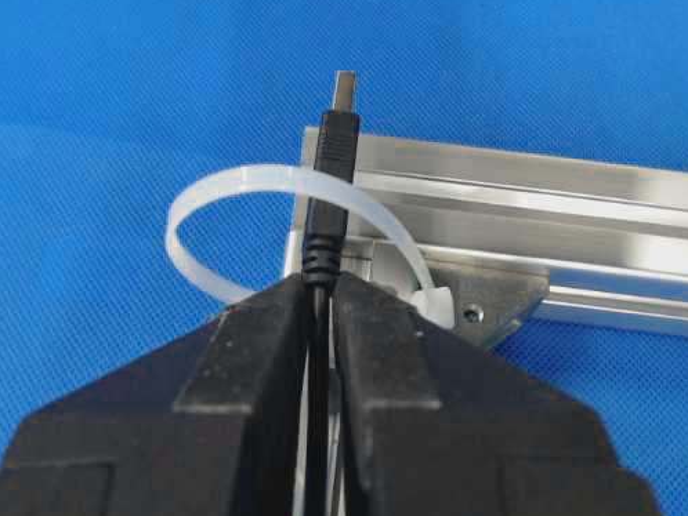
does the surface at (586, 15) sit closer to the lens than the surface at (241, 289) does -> no
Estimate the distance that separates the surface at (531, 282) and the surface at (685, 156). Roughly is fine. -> The actual distance between the surface at (531, 282) and the surface at (685, 156) is close to 73 mm.
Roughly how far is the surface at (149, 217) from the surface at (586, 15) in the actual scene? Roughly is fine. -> Measured point to point, the surface at (149, 217) and the surface at (586, 15) are 134 mm apart.
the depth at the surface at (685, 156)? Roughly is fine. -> From the viewpoint of this photo, the surface at (685, 156) is 235 mm away.
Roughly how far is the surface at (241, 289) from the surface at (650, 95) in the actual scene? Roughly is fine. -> Going straight from the surface at (241, 289) to the surface at (650, 95) covers 136 mm.
